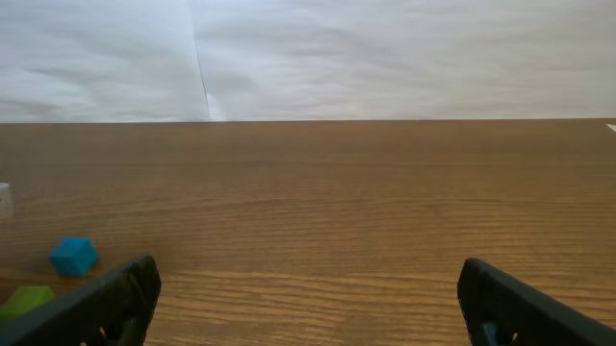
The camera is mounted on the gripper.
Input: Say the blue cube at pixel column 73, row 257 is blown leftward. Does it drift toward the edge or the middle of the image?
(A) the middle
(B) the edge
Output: (B) the edge
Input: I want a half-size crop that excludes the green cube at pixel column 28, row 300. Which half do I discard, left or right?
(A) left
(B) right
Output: (A) left
